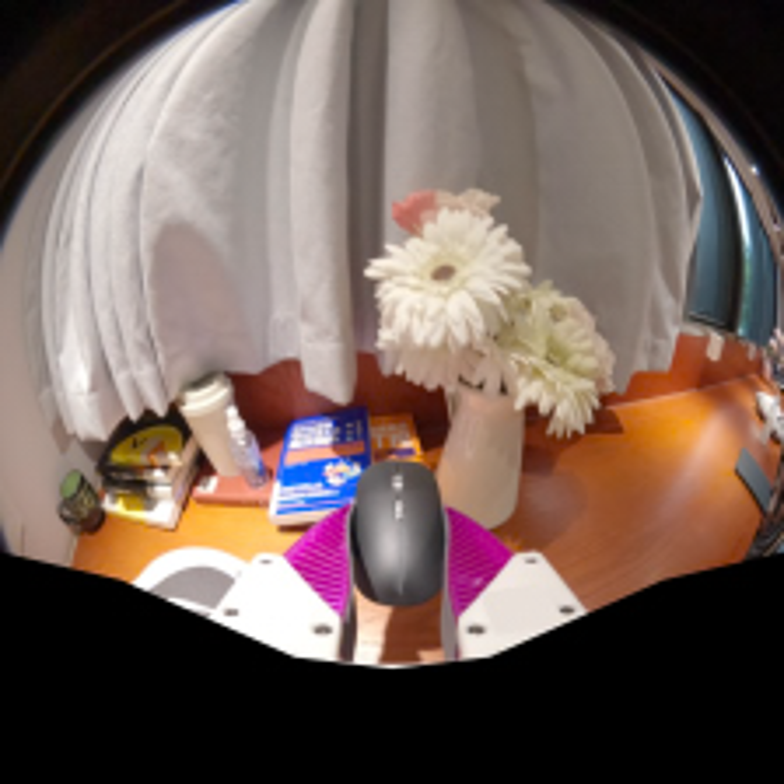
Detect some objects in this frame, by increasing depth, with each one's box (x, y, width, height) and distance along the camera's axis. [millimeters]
- white flower: [368, 210, 164, 144]; 196 mm
- white flower: [469, 284, 143, 154]; 226 mm
- pink flower: [392, 189, 46, 45]; 232 mm
- white vase: [438, 385, 87, 143]; 338 mm
- white paper cup: [178, 374, 60, 102]; 356 mm
- clear plastic bottle: [228, 406, 42, 80]; 387 mm
- orange book: [192, 466, 81, 42]; 415 mm
- blue book: [270, 406, 101, 119]; 424 mm
- orange book: [371, 413, 53, 49]; 502 mm

